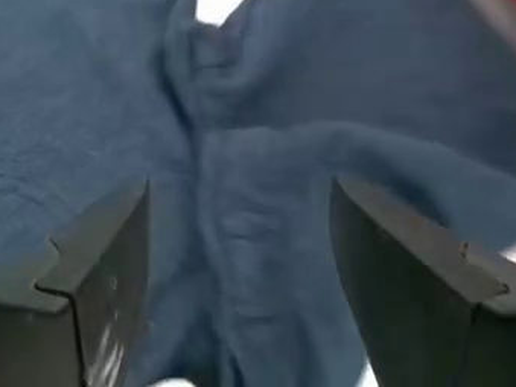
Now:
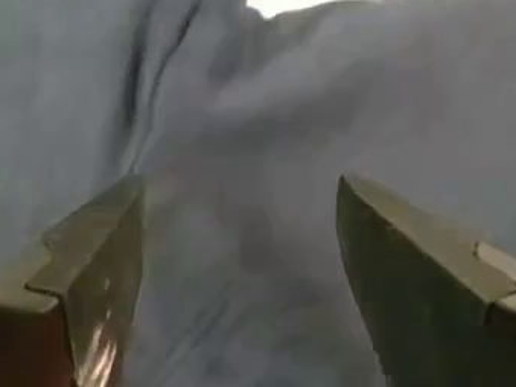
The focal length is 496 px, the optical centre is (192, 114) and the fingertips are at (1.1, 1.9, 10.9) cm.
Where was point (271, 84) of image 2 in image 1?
[249, 65]
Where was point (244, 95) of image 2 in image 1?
[238, 79]
